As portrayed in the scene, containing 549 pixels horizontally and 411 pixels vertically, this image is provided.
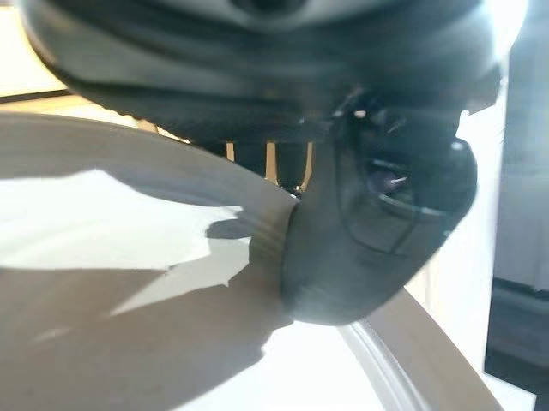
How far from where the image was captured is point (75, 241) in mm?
76

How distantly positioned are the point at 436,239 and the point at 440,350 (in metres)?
0.057

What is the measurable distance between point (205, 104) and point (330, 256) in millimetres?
49

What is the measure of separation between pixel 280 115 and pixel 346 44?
19 millimetres

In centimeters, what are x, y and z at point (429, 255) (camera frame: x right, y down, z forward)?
(3.4, 0.9, 6.1)

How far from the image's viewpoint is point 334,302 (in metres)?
0.078

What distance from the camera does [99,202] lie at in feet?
0.253

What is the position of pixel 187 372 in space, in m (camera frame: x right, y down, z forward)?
(-0.029, 0.047, 0.078)

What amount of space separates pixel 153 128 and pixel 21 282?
54mm

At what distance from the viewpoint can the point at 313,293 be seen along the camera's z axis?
8.0 cm

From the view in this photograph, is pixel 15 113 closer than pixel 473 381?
Yes

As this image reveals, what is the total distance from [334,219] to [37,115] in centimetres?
7.9

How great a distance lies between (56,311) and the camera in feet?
0.235

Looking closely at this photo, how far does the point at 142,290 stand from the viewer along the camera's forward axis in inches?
3.24

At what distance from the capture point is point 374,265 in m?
0.068

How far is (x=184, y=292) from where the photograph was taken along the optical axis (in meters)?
0.086

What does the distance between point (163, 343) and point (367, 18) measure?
0.095 metres

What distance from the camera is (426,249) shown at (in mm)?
61

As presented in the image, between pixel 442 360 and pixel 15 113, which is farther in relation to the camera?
pixel 442 360

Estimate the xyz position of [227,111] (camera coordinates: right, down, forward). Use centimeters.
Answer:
(-1.3, -2.4, 6.0)
